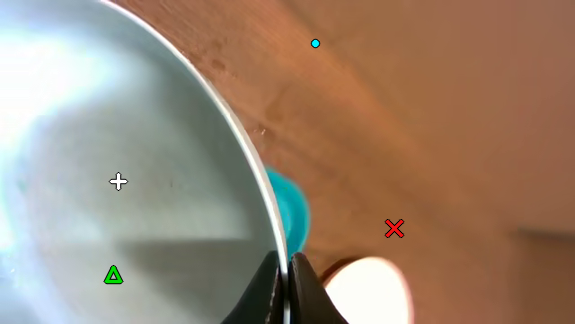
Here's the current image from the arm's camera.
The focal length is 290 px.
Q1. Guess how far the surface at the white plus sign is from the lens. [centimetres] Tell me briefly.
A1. About 11.6 cm from the camera.

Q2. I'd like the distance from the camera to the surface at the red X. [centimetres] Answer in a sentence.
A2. The depth is 43.1 cm.

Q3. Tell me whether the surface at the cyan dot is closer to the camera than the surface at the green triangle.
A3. No.

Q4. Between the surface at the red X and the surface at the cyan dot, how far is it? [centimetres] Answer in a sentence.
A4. It comes to 28.5 cm.

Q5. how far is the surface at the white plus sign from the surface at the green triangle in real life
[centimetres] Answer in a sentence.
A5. That's roughly 4.0 cm.

